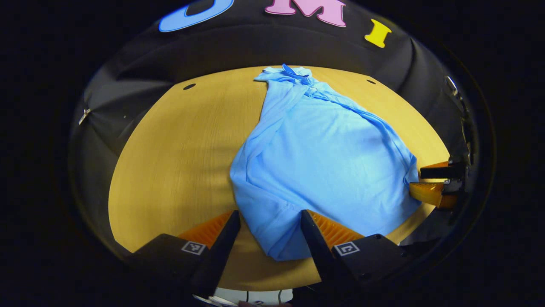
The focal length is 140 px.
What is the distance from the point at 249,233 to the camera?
0.122m

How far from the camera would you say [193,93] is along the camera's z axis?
0.336 metres

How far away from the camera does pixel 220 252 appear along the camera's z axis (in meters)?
0.071

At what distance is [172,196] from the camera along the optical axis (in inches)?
5.62

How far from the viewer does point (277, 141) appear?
194 mm

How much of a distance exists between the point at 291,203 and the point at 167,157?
211mm

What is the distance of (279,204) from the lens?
0.440ft

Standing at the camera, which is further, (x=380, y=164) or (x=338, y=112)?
(x=338, y=112)

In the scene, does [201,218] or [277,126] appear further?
[277,126]

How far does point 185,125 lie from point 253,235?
0.834ft

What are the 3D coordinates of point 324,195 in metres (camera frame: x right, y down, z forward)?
(0.061, 0.051, 0.144)

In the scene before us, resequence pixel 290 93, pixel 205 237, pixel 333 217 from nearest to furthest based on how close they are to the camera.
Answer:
pixel 205 237, pixel 333 217, pixel 290 93

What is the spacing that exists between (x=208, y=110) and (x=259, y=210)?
25.5 cm

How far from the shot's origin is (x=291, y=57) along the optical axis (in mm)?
448

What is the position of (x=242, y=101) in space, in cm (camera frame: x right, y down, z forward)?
(-6.6, -13.8, 27.6)

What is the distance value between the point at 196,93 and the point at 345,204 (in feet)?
1.560

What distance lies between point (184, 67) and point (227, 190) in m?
0.611

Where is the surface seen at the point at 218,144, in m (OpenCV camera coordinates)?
(-0.082, -0.021, 0.199)

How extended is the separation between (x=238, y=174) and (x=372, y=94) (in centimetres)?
54.0

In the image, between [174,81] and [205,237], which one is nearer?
[205,237]

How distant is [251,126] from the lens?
0.728 ft

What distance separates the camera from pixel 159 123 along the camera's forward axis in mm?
251

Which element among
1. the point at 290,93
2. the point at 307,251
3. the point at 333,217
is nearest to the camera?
the point at 307,251
